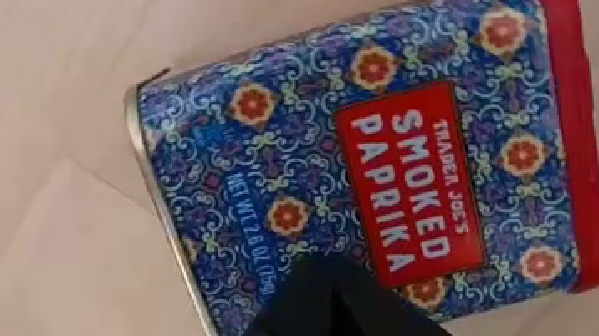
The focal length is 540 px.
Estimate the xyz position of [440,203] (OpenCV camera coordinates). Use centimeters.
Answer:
(2.6, 0.7, 10.2)

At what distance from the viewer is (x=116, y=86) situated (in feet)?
0.434

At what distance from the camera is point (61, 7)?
0.126 meters

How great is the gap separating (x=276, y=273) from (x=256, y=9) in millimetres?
63

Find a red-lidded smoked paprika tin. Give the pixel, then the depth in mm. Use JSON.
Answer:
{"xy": [377, 174], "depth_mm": 100}

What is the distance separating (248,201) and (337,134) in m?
0.020

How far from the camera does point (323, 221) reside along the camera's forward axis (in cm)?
10.2

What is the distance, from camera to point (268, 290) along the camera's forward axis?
0.343 ft

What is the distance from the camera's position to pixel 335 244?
0.103 meters

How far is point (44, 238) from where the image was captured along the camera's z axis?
143 millimetres

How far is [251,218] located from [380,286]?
0.027 metres

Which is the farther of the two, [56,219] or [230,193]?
[56,219]

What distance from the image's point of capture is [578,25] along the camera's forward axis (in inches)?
3.75

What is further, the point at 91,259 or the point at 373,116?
the point at 91,259

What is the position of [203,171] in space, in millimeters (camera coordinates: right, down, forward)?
(-18, 1, 99)

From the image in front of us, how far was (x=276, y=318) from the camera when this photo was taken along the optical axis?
2.98 inches

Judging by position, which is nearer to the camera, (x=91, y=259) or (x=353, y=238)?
(x=353, y=238)

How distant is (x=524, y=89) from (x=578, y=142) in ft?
0.049
